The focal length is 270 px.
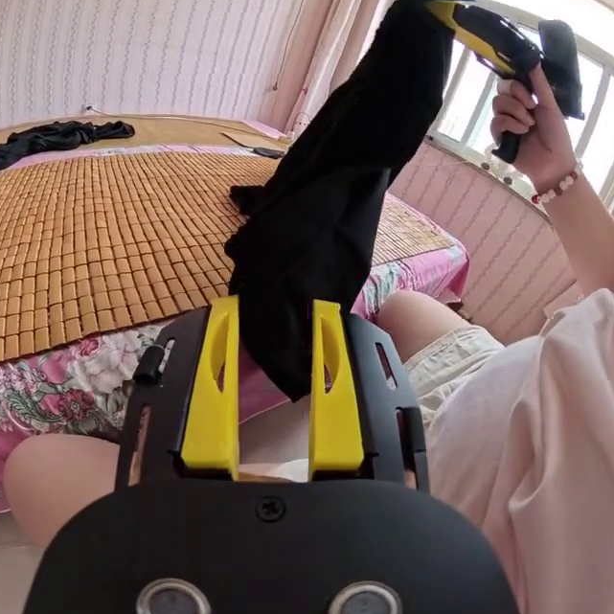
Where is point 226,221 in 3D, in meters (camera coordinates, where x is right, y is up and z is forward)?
(-0.216, 0.231, 0.689)

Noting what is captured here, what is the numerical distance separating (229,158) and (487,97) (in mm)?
2018

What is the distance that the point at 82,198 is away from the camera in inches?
21.33

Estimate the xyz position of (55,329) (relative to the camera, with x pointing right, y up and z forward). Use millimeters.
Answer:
(-385, -38, 301)

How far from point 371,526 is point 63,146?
1.46 metres

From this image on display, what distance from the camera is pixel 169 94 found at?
153.8cm

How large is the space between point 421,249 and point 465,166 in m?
1.25

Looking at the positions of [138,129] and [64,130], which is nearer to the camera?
[64,130]

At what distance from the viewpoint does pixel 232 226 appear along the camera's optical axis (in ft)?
2.24

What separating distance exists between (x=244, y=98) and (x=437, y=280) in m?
2.24

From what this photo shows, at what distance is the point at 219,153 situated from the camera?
3.759 feet

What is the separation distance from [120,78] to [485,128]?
274.8cm

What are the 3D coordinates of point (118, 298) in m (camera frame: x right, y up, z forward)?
(-0.323, 0.013, 0.393)

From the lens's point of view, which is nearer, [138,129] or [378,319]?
[378,319]

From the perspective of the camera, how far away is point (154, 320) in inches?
15.56

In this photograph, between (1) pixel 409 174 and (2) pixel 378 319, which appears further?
(1) pixel 409 174

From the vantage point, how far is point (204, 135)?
4.406ft

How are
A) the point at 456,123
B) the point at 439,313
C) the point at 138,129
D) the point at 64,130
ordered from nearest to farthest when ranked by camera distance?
the point at 439,313, the point at 64,130, the point at 138,129, the point at 456,123

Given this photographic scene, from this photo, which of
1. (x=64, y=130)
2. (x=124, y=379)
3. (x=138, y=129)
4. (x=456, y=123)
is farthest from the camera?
(x=456, y=123)

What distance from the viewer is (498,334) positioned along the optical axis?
1848 millimetres

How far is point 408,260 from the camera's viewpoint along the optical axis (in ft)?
3.00

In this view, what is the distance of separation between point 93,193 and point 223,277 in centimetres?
51.9

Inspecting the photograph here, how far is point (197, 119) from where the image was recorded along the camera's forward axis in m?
1.69
